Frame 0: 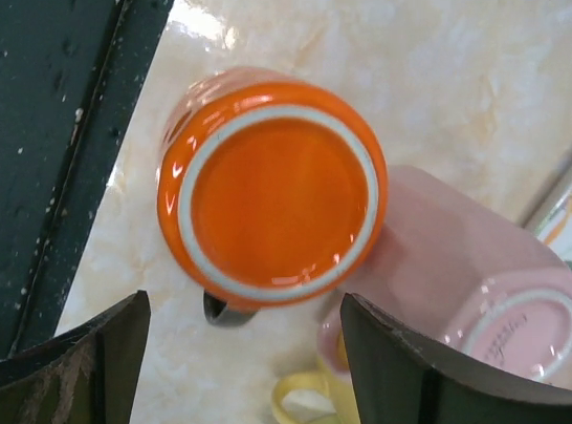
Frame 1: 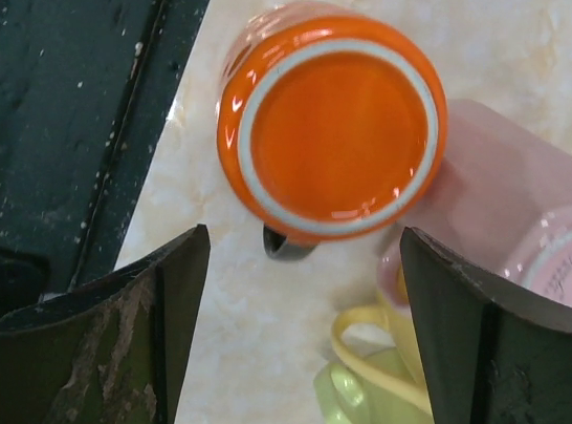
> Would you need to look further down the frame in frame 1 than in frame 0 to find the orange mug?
No
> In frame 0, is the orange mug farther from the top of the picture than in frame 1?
Yes
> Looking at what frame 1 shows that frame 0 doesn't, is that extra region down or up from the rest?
Down
